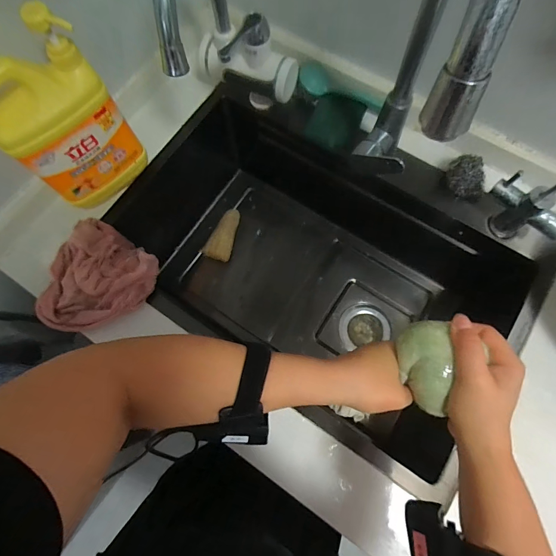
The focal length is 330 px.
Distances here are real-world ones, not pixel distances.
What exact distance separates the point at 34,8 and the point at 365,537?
67.5 cm

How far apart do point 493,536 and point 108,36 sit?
0.735 metres

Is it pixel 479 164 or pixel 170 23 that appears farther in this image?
pixel 479 164

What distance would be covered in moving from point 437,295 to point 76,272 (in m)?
0.648

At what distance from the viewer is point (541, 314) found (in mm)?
487

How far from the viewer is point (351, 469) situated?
0.429m

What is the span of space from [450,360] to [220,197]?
59.0 centimetres

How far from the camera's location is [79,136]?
419 millimetres

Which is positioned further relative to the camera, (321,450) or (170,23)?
(321,450)

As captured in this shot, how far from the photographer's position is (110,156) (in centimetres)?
47.5

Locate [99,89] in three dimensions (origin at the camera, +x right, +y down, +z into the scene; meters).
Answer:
(-0.221, -0.233, 0.412)

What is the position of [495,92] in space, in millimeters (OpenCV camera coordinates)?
(342, -292, 528)

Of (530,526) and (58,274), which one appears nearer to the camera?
(530,526)

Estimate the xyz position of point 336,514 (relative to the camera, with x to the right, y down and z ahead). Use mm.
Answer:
(71, 289, 408)

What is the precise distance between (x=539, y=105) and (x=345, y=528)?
0.649 meters

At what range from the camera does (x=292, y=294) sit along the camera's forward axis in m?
0.727

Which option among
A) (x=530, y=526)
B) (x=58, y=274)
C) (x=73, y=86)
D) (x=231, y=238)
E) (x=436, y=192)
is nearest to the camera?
(x=530, y=526)

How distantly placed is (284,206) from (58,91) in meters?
0.468

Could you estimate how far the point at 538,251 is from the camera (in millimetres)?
500

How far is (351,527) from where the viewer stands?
40.4cm

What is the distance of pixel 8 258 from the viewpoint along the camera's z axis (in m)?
0.536

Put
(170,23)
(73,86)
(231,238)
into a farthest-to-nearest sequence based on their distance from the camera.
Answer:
1. (231,238)
2. (73,86)
3. (170,23)

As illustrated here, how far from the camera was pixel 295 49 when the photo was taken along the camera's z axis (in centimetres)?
58.4
